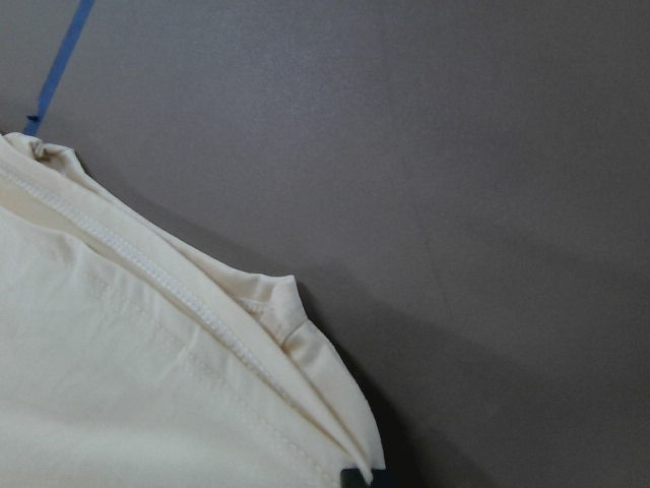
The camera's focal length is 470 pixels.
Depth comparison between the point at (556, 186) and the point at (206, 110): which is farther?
point at (206, 110)
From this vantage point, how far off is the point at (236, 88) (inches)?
8.6
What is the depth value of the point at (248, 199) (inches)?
8.3
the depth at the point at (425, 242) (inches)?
7.2
